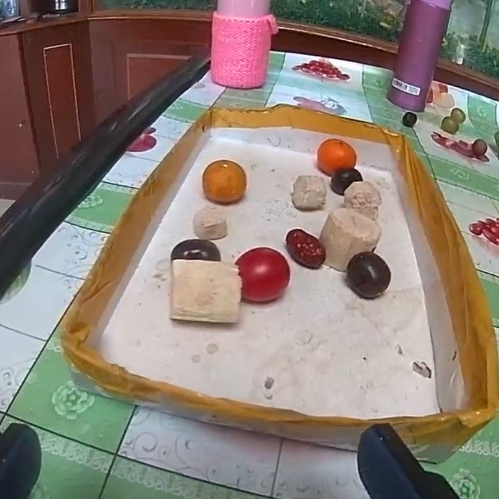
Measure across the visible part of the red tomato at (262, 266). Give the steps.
True span ≈ 3.0 cm
Opposite edges: (259, 247), (269, 301)
Span in pixels = √((269 − 259)² + (301 − 247)²) = 55 px
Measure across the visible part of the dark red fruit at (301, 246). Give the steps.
True span ≈ 2.7 cm
Opposite edges: (285, 238), (324, 259)
Span in pixels = √((324 − 285)² + (259 − 238)²) = 44 px
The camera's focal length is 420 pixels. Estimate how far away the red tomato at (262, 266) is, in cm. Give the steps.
Distance = focal length × true span / span in pixels = 420 × 3.0 / 55 = 22.9 cm
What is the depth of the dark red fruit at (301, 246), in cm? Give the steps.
Distance = focal length × true span / span in pixels = 420 × 2.7 / 44 = 25.8 cm
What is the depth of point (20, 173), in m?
1.511
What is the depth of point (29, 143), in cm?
139.9
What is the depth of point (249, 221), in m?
0.287
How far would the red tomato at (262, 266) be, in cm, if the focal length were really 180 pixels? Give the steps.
Distance = focal length × true span / span in pixels = 180 × 3.0 / 55 = 9.8 cm
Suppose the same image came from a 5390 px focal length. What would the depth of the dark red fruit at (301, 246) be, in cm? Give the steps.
Distance = focal length × true span / span in pixels = 5390 × 2.7 / 44 = 330.8 cm
